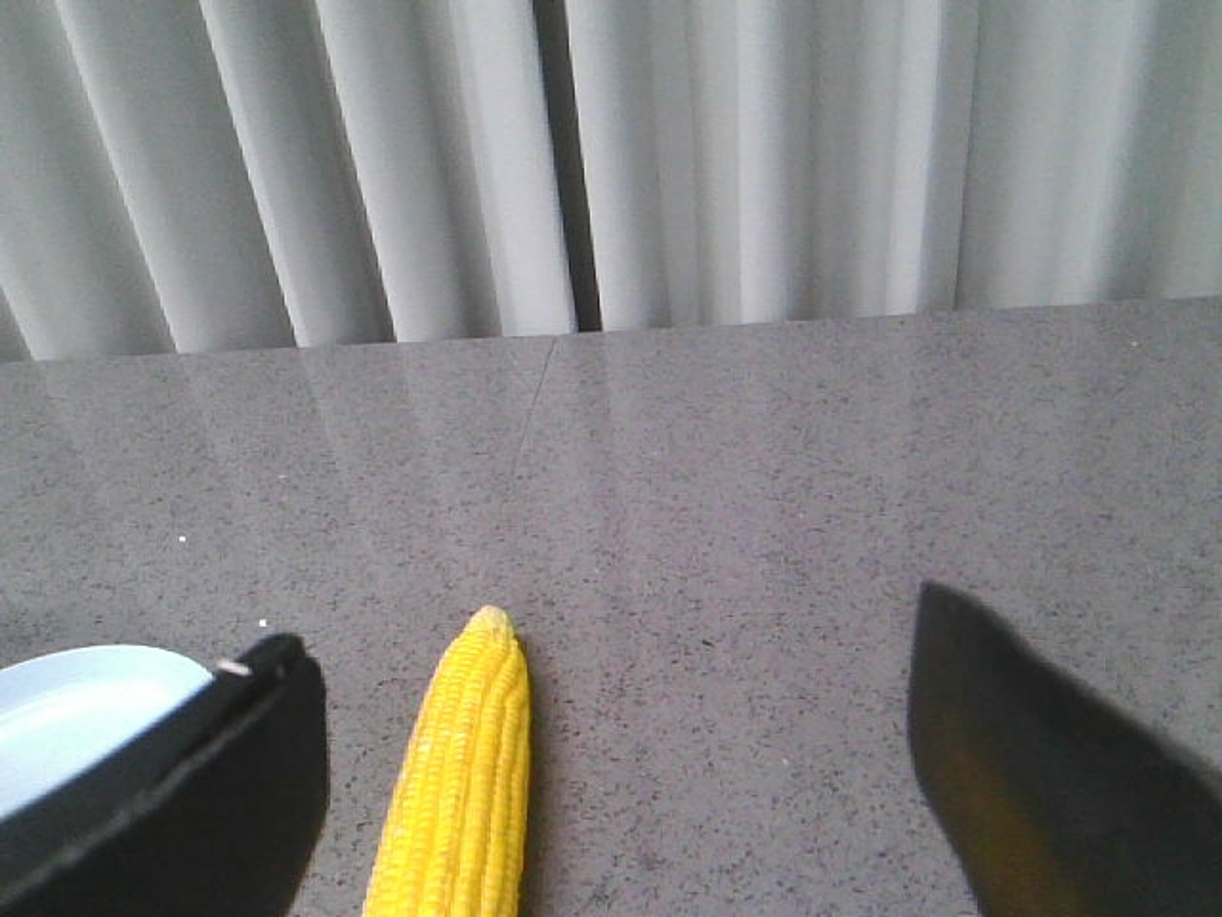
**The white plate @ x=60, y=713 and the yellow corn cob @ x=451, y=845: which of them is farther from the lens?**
white plate

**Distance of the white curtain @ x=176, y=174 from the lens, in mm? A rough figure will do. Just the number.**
753

